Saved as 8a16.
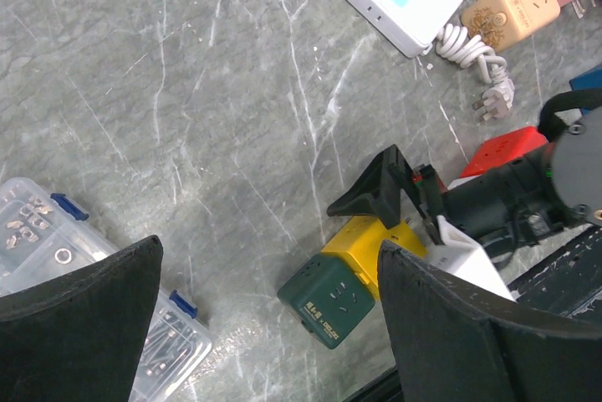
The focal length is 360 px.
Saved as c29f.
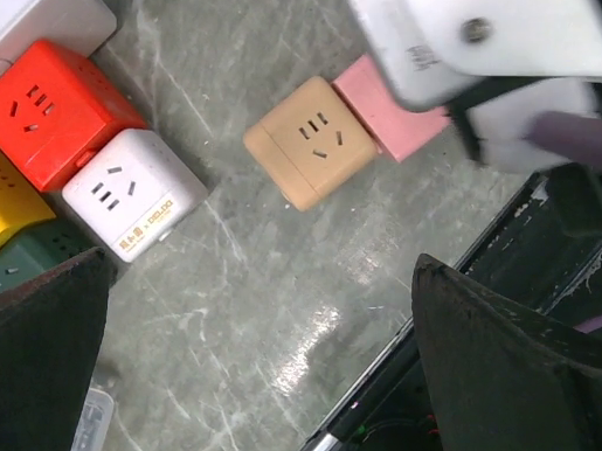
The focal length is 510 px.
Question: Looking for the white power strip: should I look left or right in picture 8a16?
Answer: right

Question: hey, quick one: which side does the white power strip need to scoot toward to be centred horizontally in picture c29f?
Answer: right

